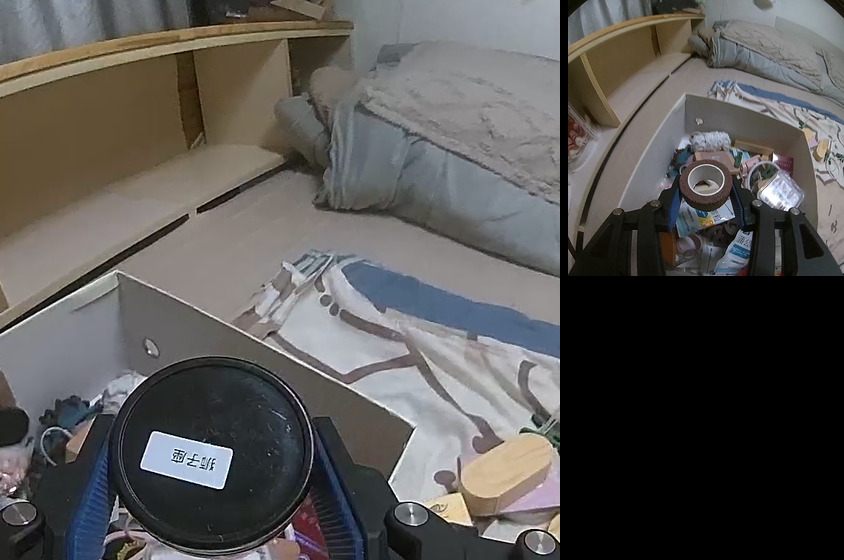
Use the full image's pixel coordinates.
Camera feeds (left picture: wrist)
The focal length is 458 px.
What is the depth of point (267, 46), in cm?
81.5
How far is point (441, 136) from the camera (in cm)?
61.7
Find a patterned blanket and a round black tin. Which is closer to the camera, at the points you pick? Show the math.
Patterned blanket: at (544, 365), depth ≈ 36.3 cm
Round black tin: at (214, 461), depth ≈ 9.6 cm
Compare the depths: 9.6 < 36.3
Closer: round black tin
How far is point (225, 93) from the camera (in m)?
0.943
